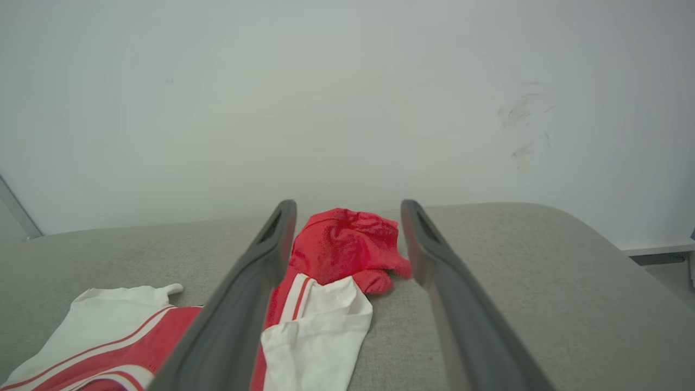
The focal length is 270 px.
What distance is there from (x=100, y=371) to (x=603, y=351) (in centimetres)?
44.3

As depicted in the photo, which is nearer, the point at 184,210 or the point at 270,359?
the point at 270,359

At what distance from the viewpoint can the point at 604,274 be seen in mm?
290

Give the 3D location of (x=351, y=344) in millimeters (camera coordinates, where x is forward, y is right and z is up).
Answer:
(238, 5, -138)

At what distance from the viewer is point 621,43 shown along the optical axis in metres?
0.482

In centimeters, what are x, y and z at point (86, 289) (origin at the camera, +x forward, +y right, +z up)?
(34.1, -35.1, -13.2)

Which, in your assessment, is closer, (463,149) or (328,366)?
(328,366)

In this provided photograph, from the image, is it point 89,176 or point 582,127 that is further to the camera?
point 89,176

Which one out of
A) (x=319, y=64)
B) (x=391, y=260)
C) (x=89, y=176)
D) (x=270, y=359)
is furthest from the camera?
(x=89, y=176)

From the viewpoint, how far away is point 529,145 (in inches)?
22.78

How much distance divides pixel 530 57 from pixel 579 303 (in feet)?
1.544

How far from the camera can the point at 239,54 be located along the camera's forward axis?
1.759ft

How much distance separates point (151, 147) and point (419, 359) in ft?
2.374

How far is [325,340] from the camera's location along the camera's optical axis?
0.241m

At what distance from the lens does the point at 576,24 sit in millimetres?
476

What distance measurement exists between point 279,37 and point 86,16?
41.8cm

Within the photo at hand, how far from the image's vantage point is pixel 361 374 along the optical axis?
21.5 centimetres

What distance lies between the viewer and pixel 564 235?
0.361 meters

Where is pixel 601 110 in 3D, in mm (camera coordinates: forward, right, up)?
(538, 542, 173)

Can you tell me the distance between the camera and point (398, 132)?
58.6 cm

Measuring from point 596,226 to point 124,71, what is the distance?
118.6 centimetres

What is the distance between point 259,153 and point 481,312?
0.621 m

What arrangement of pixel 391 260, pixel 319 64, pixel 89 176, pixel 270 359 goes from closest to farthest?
pixel 270 359 → pixel 391 260 → pixel 319 64 → pixel 89 176
